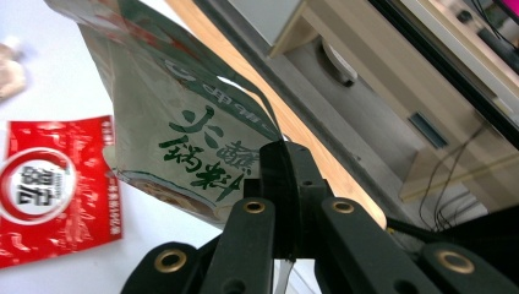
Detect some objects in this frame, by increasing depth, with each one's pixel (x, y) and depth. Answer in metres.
red seasoning packet: [59, 195]; 0.274 m
wooden desk: [342, 184]; 0.510 m

